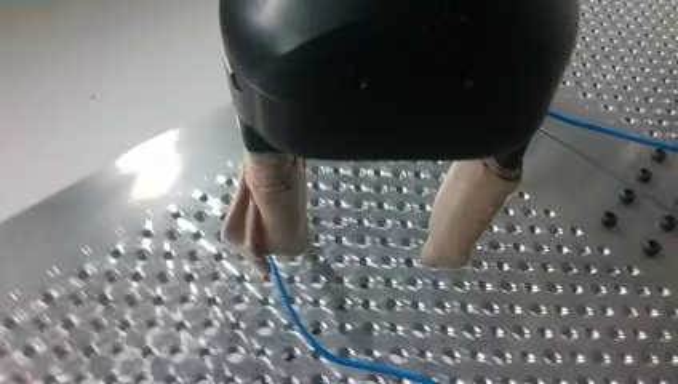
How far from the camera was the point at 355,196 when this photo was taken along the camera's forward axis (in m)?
0.320

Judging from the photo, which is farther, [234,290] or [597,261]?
[597,261]

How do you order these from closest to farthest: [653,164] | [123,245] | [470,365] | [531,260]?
[470,365] < [123,245] < [531,260] < [653,164]

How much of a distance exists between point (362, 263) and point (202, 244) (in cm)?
9.5

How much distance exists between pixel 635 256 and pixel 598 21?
0.946ft

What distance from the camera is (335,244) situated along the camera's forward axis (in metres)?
0.295

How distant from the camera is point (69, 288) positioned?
25.8 cm

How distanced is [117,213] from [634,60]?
0.457 meters

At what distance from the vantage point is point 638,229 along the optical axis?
0.325m

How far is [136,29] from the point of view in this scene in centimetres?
40.3

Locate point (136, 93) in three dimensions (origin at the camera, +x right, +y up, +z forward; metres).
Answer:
(-0.151, 0.083, 0.355)

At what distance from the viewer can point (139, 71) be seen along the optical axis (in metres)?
0.371

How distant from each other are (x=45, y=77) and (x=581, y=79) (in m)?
0.429

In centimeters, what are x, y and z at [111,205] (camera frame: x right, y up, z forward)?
(-14.0, 0.1, 29.2)

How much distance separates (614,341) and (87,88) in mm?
382

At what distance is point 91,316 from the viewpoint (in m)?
0.250

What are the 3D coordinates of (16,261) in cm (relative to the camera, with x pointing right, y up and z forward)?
(-17.8, -2.9, 26.4)

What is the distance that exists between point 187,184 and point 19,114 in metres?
0.132

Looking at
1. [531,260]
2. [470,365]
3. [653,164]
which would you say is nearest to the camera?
[470,365]

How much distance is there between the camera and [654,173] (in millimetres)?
359

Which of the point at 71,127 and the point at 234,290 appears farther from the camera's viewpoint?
the point at 71,127

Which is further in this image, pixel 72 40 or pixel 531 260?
pixel 72 40

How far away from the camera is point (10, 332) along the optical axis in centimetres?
24.1
